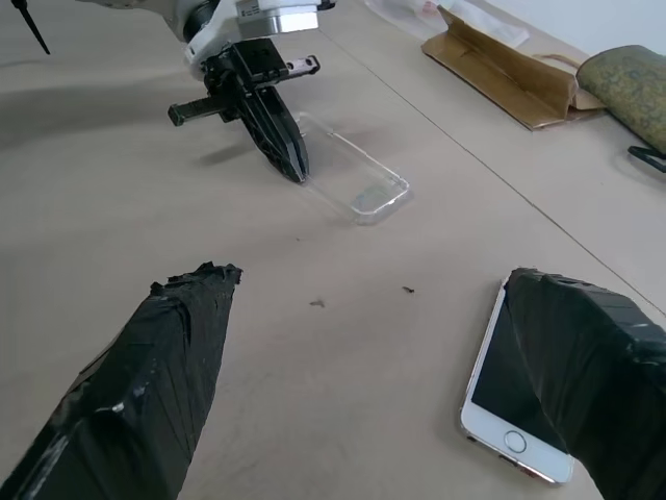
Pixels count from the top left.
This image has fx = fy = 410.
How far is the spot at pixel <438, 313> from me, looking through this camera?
238 mm.

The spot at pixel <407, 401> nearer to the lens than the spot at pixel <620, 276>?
Yep.

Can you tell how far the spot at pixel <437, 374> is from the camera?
211 mm.

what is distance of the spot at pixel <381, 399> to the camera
199 mm.

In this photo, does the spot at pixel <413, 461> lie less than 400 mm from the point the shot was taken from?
Yep.

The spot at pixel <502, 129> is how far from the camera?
397 mm.

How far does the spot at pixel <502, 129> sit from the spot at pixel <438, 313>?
245 mm.

